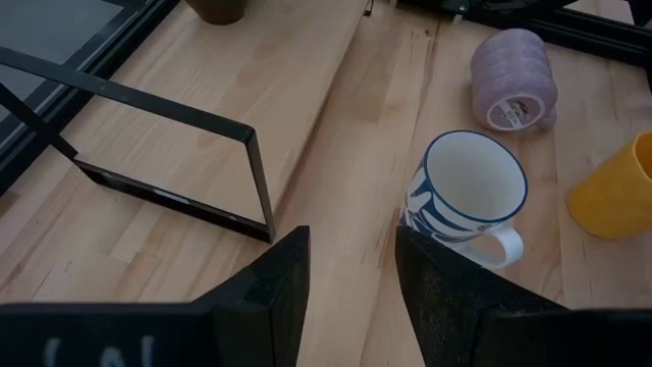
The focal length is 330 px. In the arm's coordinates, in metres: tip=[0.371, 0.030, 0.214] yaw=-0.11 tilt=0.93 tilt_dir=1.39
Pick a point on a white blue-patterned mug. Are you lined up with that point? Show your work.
White blue-patterned mug: pixel (467, 194)
Going straight down, the gripper lands at: (318, 342)
Gap right in the picture ≈ 0.108 m
Gap up in the picture ≈ 0.091 m
Picture right, in the arm's axes = (cos(yaw), sin(yaw)) = (cos(-0.11), sin(-0.11)) = (0.994, -0.110)
Picture up, in the arm's axes = (-sin(yaw), cos(yaw)) = (0.110, 0.994)
Move = gap right × picture right + gap up × picture up = 0.108 × (0.994, -0.110) + 0.091 × (0.110, 0.994) = (0.117, 0.079) m
Target = tip + move = (0.371, 0.030) + (0.117, 0.079) = (0.488, 0.109) m
Length of the move = √(0.117² + 0.079²) = 0.141 m
Lined up (within 0.02 m)? 0.141 ≥ 0.02, so no
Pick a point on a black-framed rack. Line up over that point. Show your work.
Black-framed rack: pixel (127, 96)
Going straight down, the gripper lands at: (318, 342)
Gap right in the picture ≈ -0.116 m
Gap up in the picture ≈ 0.096 m
Picture right, in the arm's axes = (cos(yaw), sin(yaw)) = (cos(-0.11), sin(-0.11)) = (0.994, -0.110)
Picture up, in the arm's axes = (-sin(yaw), cos(yaw)) = (0.110, 0.994)
Move = gap right × picture right + gap up × picture up = -0.116 × (0.994, -0.110) + 0.096 × (0.110, 0.994) = (-0.105, 0.108) m
Target = tip + move = (0.371, 0.030) + (-0.105, 0.108) = (0.266, 0.138) m
Length of the move = √((-0.105)² + 0.108²) = 0.151 m
Lined up before the move (within 0.02 m)? 0.151 ≥ 0.02, so no
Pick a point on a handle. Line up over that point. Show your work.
Handle: pixel (503, 232)
Going straight down, the gripper lands at: (318, 342)
Gap right in the picture ≈ 0.135 m
Gap up in the picture ≈ 0.063 m
Picture right, in the arm's axes = (cos(yaw), sin(yaw)) = (cos(-0.11), sin(-0.11)) = (0.994, -0.110)
Picture up, in the arm's axes = (-sin(yaw), cos(yaw)) = (0.110, 0.994)
Move = gap right × picture right + gap up × picture up = 0.135 × (0.994, -0.110) + 0.063 × (0.110, 0.994) = (0.141, 0.048) m
Target = tip + move = (0.371, 0.030) + (0.141, 0.048) = (0.512, 0.078) m
Length of the move = √(0.141² + 0.048²) = 0.149 m
Lined up before the move (within 0.02 m)? 0.149 ≥ 0.02, so no
